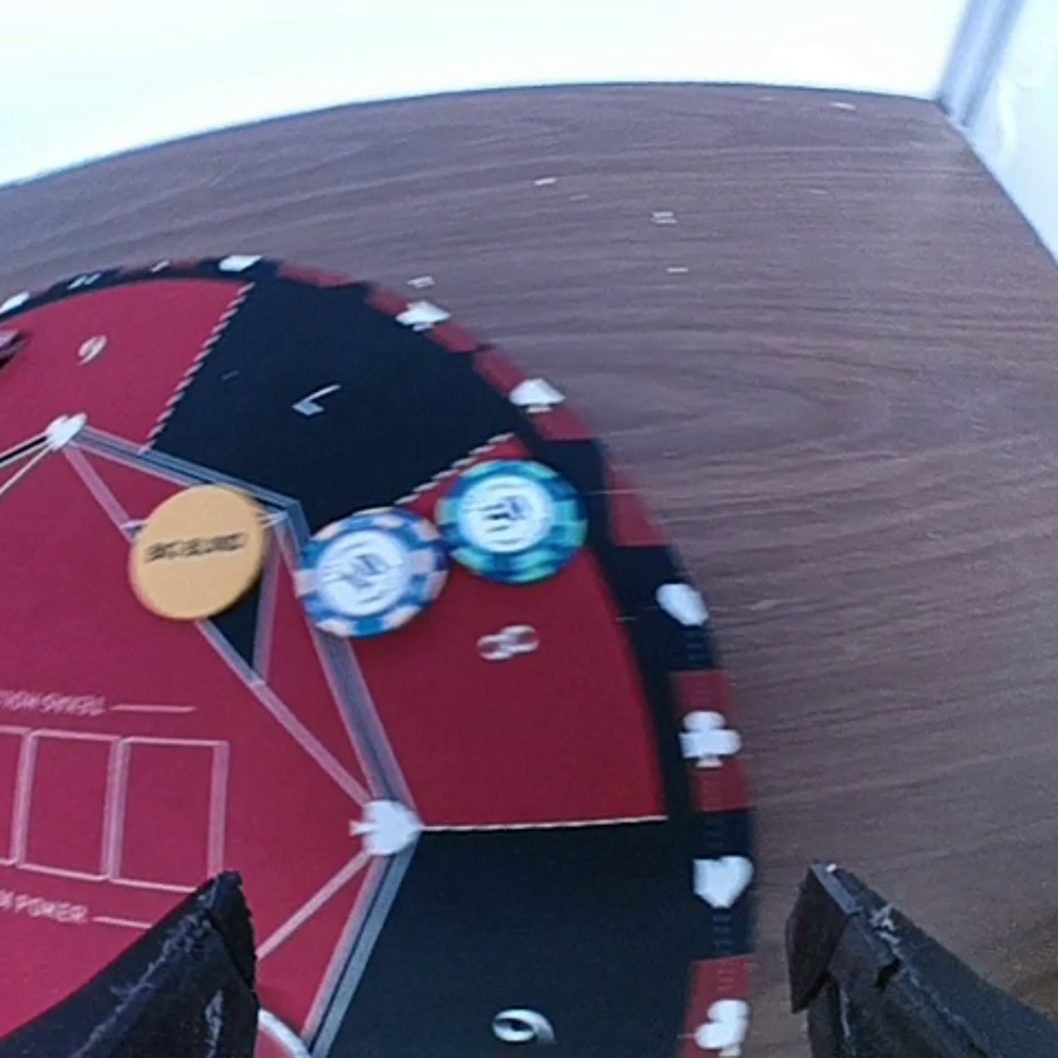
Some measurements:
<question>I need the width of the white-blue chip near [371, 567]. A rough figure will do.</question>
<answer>about 5 centimeters</answer>
